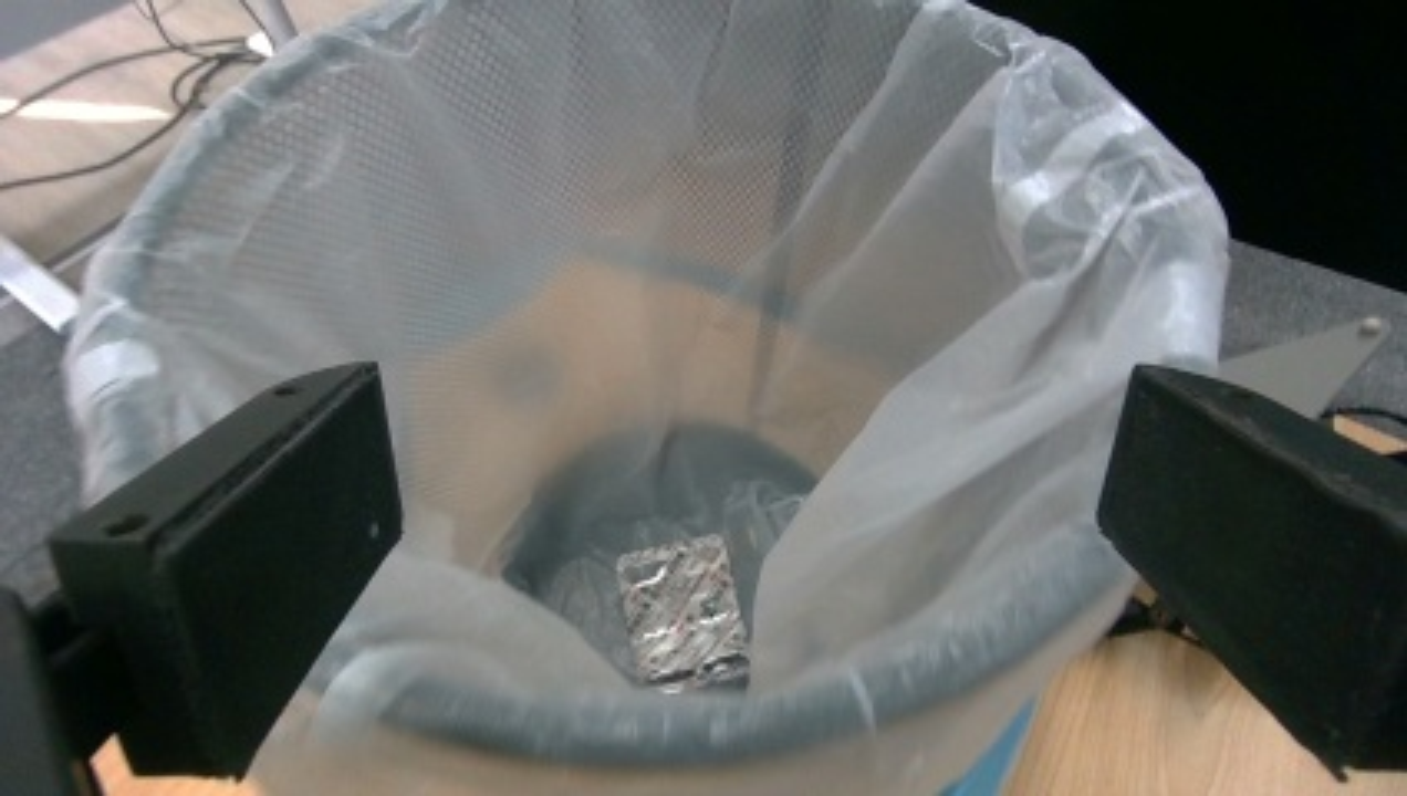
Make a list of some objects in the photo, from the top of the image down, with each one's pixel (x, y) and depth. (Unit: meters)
- black cable: [207, 67], 1.722 m
- trash bin with liner: [754, 373], 0.359 m
- crumpled silver foil wrapper: [681, 611], 0.363 m

